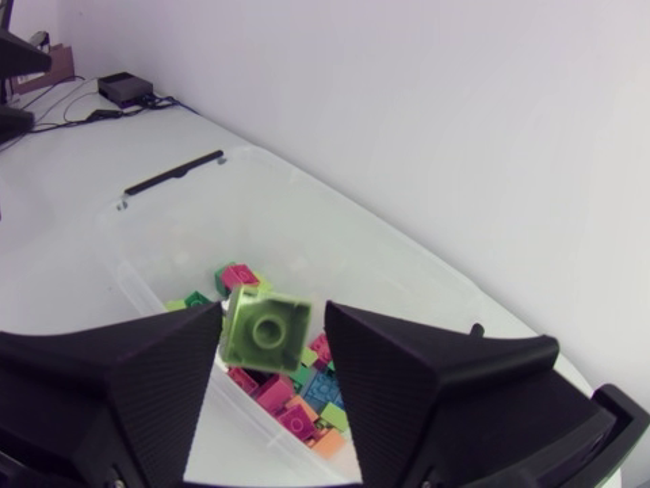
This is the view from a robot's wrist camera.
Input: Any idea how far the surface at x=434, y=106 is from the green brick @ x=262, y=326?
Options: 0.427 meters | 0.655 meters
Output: 0.427 meters
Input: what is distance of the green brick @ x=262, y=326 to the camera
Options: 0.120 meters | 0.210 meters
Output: 0.120 meters
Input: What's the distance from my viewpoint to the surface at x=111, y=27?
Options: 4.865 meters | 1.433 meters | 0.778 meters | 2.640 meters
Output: 0.778 meters
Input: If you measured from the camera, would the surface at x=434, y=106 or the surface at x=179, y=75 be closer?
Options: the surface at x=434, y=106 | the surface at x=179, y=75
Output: the surface at x=434, y=106
